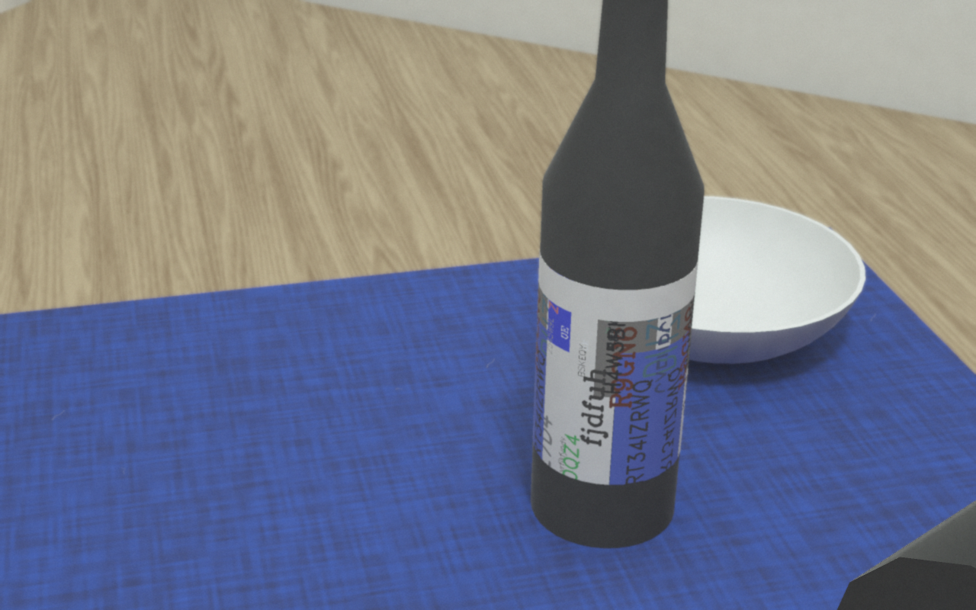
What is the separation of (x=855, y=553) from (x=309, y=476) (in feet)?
0.949

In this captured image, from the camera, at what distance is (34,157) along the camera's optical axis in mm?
2827

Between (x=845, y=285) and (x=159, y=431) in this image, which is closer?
(x=159, y=431)

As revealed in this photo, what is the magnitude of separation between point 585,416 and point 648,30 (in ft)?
0.622

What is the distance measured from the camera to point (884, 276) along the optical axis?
2.469 metres

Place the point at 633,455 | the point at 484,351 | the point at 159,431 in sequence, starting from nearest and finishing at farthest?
the point at 633,455 < the point at 159,431 < the point at 484,351

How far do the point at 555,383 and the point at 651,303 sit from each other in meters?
0.068

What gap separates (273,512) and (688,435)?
238mm

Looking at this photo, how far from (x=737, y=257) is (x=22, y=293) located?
1640 millimetres

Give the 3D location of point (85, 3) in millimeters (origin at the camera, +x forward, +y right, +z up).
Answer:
(3606, -963, 721)

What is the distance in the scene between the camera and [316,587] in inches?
28.99

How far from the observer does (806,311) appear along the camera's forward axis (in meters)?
0.956

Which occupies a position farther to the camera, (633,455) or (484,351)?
(484,351)

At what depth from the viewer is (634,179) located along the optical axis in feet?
2.205

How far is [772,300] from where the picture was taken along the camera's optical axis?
98.1 centimetres

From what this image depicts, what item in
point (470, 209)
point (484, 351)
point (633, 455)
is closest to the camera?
point (633, 455)

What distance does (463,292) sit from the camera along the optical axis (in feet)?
3.267

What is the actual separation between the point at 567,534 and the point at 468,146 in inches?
85.77

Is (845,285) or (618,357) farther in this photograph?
(845,285)

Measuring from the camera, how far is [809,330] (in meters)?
0.874

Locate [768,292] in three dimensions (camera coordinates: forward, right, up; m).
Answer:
(0.986, 0.184, 0.008)

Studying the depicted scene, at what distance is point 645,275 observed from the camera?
689mm

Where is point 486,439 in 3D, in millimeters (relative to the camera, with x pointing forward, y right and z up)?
(848, -1, -76)
